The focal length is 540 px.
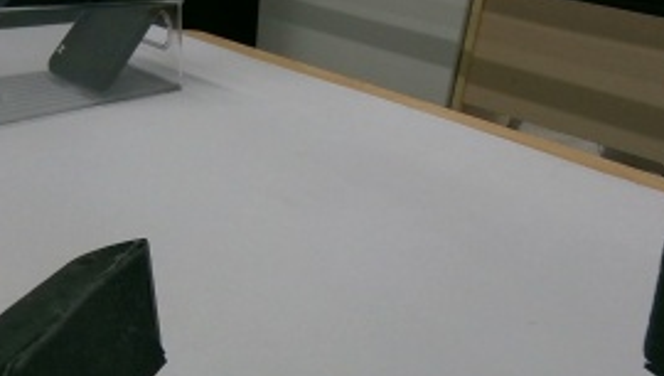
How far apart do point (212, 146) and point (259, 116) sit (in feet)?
0.237

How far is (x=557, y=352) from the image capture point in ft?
0.722

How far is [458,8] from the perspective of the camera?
147.2 centimetres

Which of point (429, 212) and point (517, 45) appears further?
point (517, 45)

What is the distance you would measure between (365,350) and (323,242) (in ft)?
0.265

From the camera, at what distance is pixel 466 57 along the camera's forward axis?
1532 mm

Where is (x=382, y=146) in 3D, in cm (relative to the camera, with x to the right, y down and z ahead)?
(3.9, -3.1, 40.9)

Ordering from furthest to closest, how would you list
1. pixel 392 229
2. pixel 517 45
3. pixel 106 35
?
pixel 517 45, pixel 106 35, pixel 392 229

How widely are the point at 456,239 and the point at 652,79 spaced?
1.248m

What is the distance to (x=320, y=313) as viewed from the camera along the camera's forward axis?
0.758 feet

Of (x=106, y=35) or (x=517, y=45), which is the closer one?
(x=106, y=35)

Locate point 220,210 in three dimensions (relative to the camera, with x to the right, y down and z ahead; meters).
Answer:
(-0.062, 0.013, 0.302)

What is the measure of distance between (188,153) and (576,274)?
25.1 centimetres

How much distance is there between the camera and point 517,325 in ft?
0.769

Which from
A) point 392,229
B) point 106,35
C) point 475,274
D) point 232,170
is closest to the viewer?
point 475,274

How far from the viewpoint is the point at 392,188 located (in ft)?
1.142

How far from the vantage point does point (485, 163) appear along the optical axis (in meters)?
0.400

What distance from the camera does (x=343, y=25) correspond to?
1.703 meters

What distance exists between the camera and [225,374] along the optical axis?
196 mm

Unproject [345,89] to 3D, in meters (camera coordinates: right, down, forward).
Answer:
(0.014, -0.095, 0.528)

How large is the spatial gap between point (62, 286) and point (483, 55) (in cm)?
155.5

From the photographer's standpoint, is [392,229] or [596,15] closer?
[392,229]

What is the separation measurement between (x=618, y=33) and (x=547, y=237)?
1.204 meters
